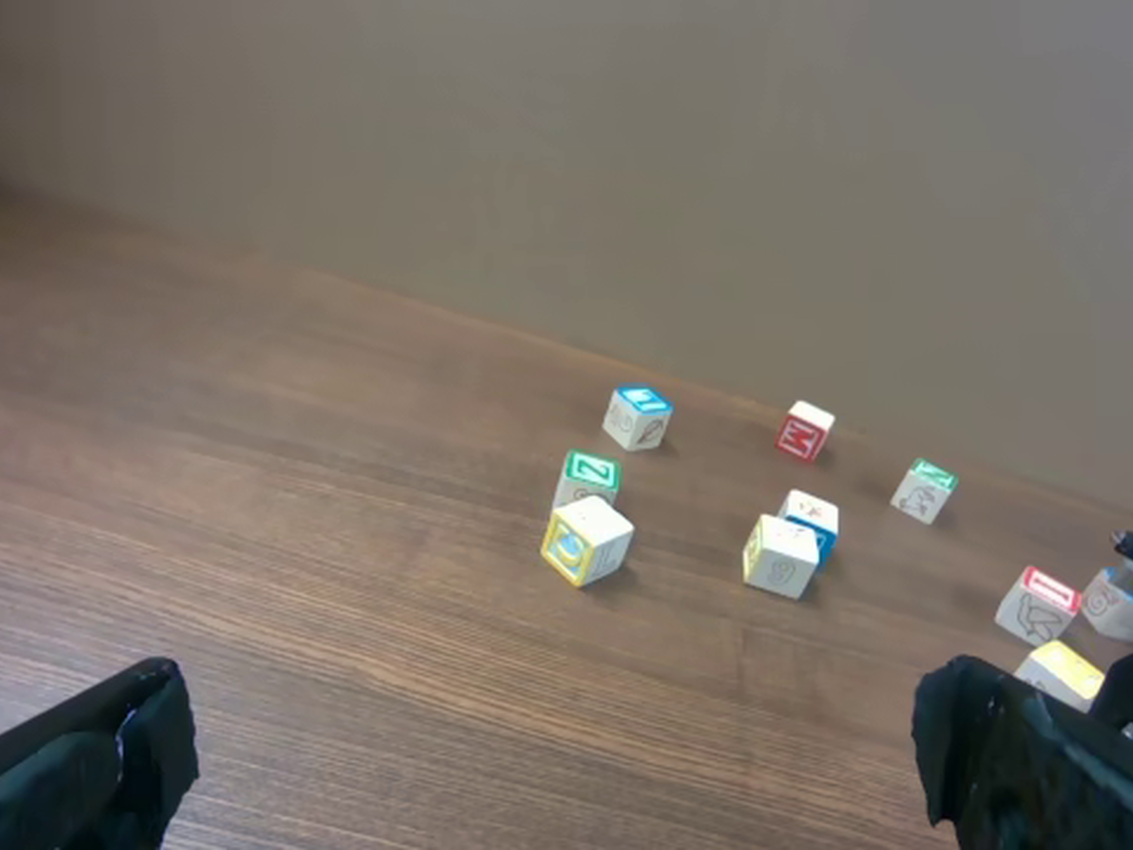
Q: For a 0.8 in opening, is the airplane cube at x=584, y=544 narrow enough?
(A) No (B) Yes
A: (A) No
